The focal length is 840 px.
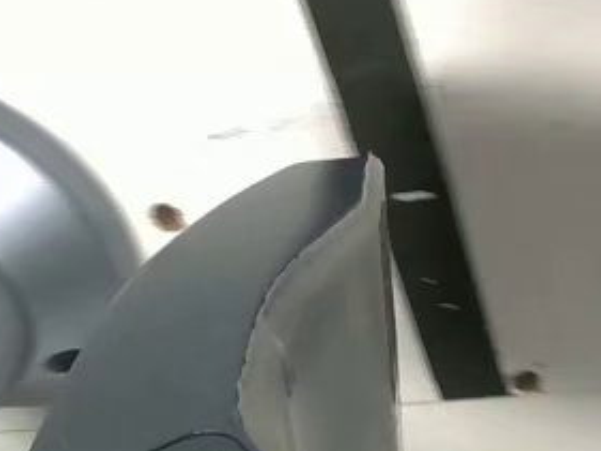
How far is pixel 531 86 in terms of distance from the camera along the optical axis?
0.17 m

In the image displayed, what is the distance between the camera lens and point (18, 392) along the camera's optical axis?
0.756 ft

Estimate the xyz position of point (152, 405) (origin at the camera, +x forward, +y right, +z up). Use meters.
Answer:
(0.079, -0.014, -0.017)

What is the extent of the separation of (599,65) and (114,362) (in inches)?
4.77

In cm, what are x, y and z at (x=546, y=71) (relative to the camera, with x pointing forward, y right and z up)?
(16.8, 5.0, 3.1)

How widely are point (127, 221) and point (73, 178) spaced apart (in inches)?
0.72

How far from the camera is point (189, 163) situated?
0.20m

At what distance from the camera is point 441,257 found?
7.94 inches

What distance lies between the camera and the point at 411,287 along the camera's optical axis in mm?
210

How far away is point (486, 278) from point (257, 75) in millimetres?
74

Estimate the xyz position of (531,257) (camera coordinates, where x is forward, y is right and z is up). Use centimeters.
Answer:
(19.6, 5.5, -0.8)

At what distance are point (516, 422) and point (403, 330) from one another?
0.147ft

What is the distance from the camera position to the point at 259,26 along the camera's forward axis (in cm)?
17.7

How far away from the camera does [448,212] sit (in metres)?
0.19

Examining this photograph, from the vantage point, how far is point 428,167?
188mm

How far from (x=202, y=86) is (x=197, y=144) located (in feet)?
0.05

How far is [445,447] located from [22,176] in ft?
0.45

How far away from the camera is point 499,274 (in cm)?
20.0
